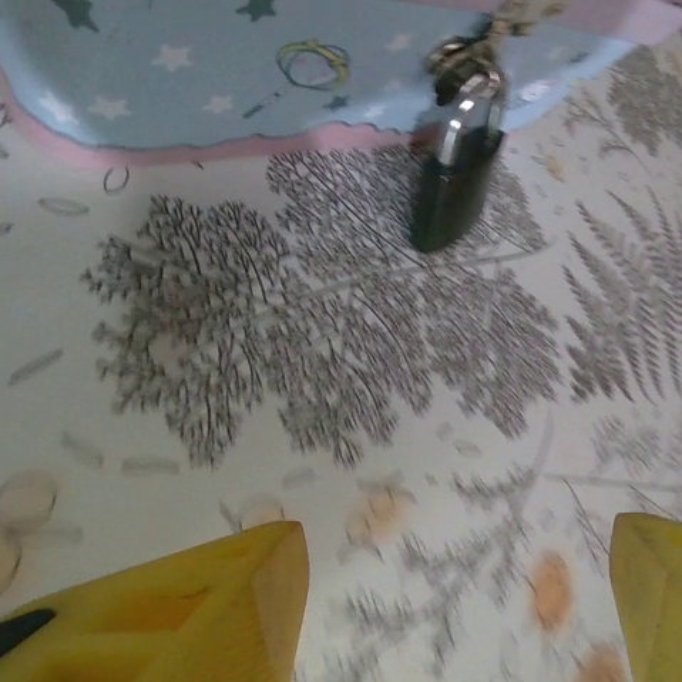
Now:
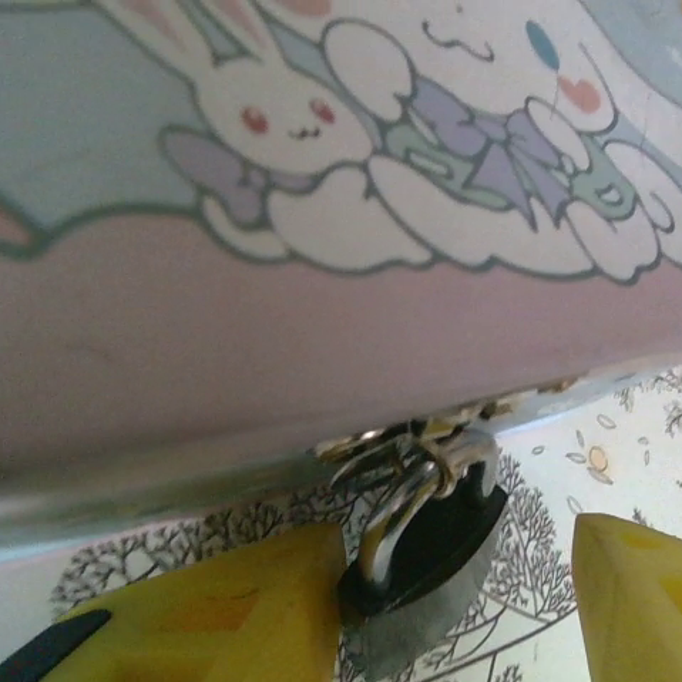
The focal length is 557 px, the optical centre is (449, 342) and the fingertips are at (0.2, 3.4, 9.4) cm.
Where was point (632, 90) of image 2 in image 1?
out of view
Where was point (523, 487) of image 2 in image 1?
[505, 171]
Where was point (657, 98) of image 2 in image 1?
out of view
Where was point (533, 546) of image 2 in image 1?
[514, 207]
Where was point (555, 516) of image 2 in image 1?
[528, 193]
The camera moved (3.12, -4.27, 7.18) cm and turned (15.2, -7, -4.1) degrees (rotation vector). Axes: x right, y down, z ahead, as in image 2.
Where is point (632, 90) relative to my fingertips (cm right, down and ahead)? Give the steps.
Same point in image 1: out of view, so can't triangulate
Depth ~ 8.8 cm
Right of the camera = (x - centre x) * depth / focal length = (632 - 449) * 8.8 / 557 = 2.9 cm
Down from the camera = (y - centre y) * depth / focal length = (90 - 342) * 8.8 / 557 = -4.0 cm
From the fingertips = (right, down, depth) - fingertips = (2.9, -4.0, 8.8) - (0.2, 3.4, 9.4) = (2.7, -7.4, -0.6) cm
Would the fingertips close on that exact spot? no
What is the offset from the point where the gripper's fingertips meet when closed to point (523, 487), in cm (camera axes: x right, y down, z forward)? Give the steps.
Same point in image 1: (505, 171)
Lens distortion: small
With the camera's turn undone = (505, 171) rotated by (-15.2, 7, 4.1) degrees = (578, 329)
Parallax in y = 329 - 487 = -158 px
Pixels from centre = 329 - 342 = -13 px
Depth = (focal length * move down - pixels from centre * move ahead) / parallax = (557 * (-4.27) - (-13) * 7.18) / (-158) = (-2378.39 - (-93.34)) / (-158) = -2285.05 / (-158) = 14.5 cm
Right of the camera = (x - centre x) * depth / focal length = (523 - 449) * 14.5 / 557 = 1.9 cm
Down from the camera = (y - centre y) * depth / focal length = (487 - 342) * 14.5 / 557 = 3.8 cm
From the fingertips = (right, down, depth) - fingertips = (1.9, 3.8, 14.5) - (0.2, 3.4, 9.4) = (1.7, 0.4, 5.1) cm
Would the fingertips close on that exact spot? no
